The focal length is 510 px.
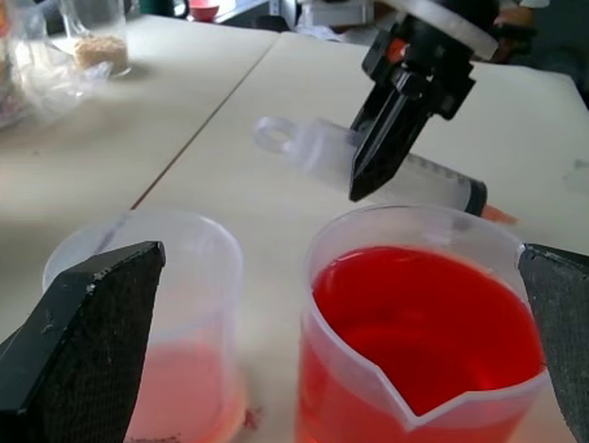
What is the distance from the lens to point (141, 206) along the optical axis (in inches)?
13.99

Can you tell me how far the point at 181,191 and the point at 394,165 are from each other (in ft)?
0.544

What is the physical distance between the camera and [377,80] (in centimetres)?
29.3

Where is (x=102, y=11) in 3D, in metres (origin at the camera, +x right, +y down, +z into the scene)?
(-0.186, -0.205, 0.493)

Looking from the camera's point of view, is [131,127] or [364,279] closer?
[364,279]

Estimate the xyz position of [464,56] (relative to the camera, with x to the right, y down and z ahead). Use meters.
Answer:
(0.088, -0.086, 0.265)

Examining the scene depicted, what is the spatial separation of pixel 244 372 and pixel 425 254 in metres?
0.110

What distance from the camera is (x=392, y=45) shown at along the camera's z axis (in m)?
0.279

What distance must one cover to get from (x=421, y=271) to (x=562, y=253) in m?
0.122

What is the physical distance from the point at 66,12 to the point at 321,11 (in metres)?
0.319

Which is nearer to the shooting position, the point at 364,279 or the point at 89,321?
the point at 89,321

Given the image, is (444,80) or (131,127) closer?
(444,80)

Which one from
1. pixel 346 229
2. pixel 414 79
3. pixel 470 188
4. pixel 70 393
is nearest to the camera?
pixel 70 393

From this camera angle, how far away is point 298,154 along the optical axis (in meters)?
0.300

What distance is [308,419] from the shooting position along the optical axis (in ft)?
0.607

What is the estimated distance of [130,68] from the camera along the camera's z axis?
1.772ft

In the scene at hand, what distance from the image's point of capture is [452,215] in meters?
0.199

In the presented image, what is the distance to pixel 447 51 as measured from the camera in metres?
0.262

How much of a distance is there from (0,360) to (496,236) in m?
0.175

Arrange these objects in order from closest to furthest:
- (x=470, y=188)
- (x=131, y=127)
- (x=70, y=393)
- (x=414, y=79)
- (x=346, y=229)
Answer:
(x=70, y=393) → (x=346, y=229) → (x=414, y=79) → (x=470, y=188) → (x=131, y=127)

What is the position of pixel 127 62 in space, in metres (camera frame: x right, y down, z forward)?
(-0.174, -0.165, 0.530)

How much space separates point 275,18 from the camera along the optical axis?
1055 millimetres

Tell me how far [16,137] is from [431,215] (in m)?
0.357
